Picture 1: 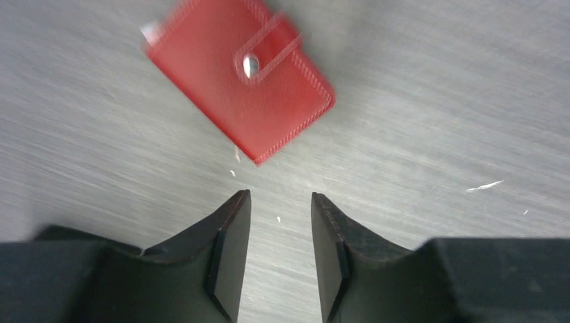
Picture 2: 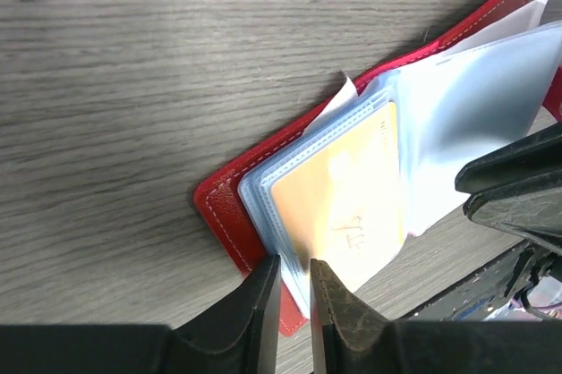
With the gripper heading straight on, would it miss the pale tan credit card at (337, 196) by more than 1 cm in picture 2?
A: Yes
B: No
A

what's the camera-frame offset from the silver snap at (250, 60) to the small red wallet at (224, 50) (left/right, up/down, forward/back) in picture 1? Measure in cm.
1.6 cm to the left, 0.6 cm up and 0.1 cm back.

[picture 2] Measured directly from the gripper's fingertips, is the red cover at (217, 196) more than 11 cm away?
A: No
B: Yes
A

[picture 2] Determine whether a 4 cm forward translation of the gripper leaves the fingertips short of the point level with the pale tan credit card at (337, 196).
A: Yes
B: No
B

